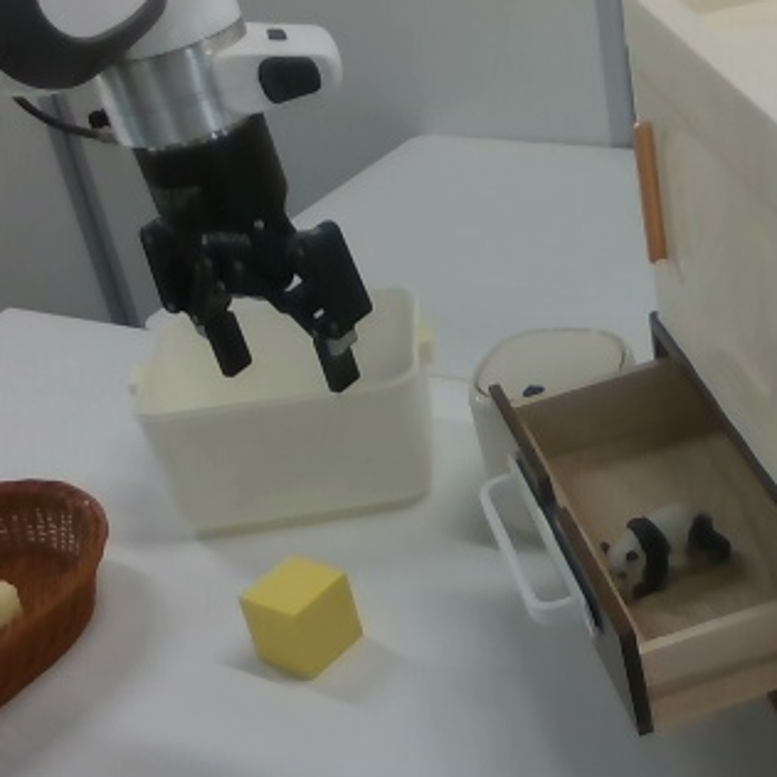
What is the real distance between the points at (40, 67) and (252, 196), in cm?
15.5
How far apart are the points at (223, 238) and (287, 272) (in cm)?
4.1
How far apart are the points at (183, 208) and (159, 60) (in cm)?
8.5
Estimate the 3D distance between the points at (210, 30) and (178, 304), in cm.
19.3
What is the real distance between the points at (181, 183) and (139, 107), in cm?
4.7
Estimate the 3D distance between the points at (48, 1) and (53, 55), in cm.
2.5
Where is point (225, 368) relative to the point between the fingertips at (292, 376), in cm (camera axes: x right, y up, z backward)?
-4.4, 0.6, -1.3
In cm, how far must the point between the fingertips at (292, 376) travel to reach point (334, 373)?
5.2
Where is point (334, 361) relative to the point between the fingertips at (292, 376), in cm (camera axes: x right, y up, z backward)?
3.3, 0.6, 4.2
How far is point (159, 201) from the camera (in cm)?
83.6
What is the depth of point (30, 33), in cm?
68.4
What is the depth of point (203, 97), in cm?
79.0
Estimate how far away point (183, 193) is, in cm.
82.1
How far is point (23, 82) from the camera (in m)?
0.701
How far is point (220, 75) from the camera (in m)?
0.789
